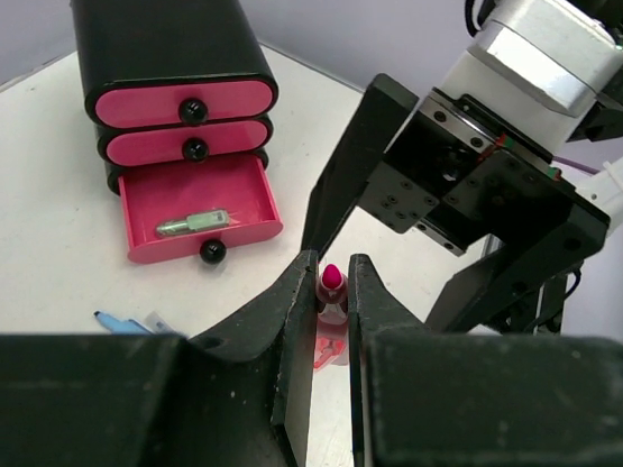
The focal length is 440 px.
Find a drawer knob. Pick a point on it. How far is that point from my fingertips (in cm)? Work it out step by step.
Where the fingertips would meet: at (334, 263), depth ≈ 14.9 cm
Drawer knob: at (193, 111), depth ≈ 45.2 cm
Ahead = object depth − fingertip depth = 45.2 − 14.9 = 30.3 cm
Right of the fingertips ≈ -15.6 cm
Down from the fingertips ≈ -12.2 cm
Distance = √(ahead² + right² + down²) = √(30.3² + (-15.6)² + (-12.2)²) = 36.2 cm
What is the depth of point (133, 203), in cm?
53.0
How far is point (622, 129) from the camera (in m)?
0.278
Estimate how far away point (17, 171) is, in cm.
53.8
